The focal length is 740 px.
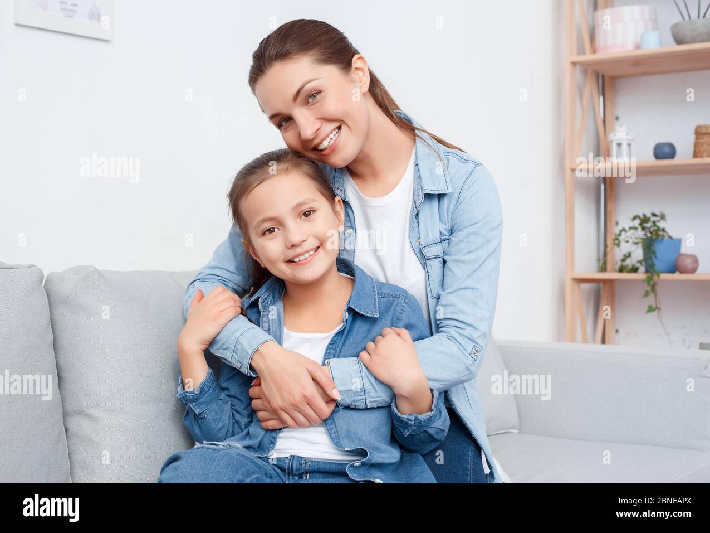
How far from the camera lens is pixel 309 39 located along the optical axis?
3.98 feet

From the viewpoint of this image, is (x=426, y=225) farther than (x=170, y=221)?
No

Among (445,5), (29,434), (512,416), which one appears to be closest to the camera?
(29,434)

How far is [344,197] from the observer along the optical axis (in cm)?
133

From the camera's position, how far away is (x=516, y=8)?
308 cm

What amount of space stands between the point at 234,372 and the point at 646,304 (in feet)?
8.69

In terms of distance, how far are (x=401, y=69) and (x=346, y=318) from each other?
1.90m

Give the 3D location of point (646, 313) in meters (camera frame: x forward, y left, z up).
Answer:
(3.39, -1.34, -0.21)

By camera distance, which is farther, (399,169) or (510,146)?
(510,146)

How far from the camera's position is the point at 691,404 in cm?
183

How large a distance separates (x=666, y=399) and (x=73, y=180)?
1.58 meters

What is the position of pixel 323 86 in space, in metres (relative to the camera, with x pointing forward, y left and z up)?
(1.20, 0.05, 0.29)

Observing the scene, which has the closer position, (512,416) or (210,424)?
(210,424)

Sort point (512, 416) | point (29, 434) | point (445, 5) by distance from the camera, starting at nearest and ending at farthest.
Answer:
1. point (29, 434)
2. point (512, 416)
3. point (445, 5)

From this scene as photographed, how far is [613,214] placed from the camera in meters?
3.45

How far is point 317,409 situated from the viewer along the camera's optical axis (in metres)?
1.09

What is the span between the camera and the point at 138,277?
140 cm

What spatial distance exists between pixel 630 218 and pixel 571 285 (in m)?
0.56

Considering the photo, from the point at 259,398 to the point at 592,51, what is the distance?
8.85 ft

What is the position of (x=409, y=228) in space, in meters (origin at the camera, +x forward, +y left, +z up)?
(1.29, -0.09, 0.07)

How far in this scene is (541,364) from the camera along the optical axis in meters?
2.03

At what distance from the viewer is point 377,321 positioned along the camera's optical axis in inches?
47.6

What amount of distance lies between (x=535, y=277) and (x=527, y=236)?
178mm
